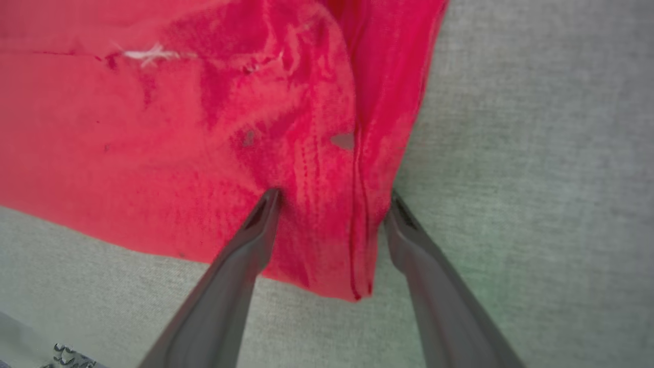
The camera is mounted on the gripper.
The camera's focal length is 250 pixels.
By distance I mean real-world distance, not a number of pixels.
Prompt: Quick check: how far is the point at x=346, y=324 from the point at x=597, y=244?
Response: about 9.4 cm

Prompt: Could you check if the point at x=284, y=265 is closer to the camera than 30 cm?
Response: yes

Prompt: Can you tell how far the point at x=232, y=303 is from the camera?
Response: about 6.4 cm

